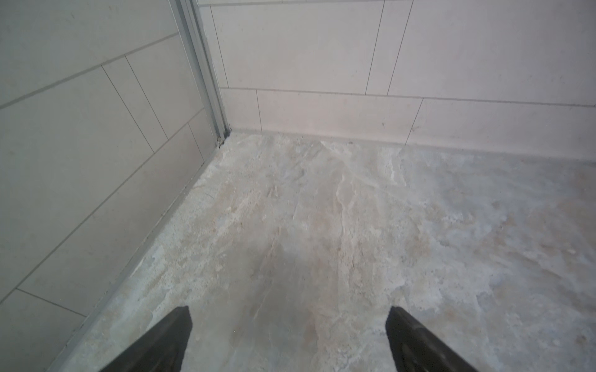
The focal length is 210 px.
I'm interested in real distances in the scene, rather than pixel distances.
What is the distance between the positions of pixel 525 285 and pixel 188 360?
0.352 metres

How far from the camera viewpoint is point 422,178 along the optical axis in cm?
33.6

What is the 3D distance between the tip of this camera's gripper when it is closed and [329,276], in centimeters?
15.8

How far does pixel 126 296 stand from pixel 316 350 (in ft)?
0.707

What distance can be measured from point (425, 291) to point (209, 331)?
0.230 metres

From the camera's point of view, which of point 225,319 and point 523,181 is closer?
point 225,319

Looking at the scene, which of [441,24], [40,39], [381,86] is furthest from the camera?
[381,86]

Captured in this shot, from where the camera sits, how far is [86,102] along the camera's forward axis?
240 mm

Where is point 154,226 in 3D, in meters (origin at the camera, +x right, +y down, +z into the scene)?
(-0.225, 0.045, 0.350)

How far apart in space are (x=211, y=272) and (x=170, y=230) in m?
0.093

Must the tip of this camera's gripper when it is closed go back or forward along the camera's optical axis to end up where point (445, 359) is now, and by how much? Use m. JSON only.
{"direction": "back", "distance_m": 0.032}

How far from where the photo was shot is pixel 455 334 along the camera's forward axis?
19.7cm

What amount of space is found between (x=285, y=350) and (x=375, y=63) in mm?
403

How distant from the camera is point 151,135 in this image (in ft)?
1.076

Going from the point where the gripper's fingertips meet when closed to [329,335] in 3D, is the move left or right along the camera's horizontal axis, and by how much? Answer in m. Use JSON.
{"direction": "right", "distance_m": 0.040}

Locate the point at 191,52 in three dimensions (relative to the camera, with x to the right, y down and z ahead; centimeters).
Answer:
(-17.5, -24.4, 37.6)

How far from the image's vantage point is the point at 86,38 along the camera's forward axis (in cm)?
23.3

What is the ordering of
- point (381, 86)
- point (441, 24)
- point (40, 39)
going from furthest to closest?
point (381, 86) → point (441, 24) → point (40, 39)

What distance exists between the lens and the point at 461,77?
0.333 metres

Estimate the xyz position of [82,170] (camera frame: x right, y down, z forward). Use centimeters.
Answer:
(-24.0, -3.0, 24.3)

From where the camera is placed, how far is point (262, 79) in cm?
40.6

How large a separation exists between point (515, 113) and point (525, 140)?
2.35 inches

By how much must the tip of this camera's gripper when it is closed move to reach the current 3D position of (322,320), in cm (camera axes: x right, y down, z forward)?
(3.6, 6.6, 11.7)

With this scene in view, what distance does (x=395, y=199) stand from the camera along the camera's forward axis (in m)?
0.310

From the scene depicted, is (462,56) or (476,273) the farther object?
(462,56)

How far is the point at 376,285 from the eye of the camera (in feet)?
0.756
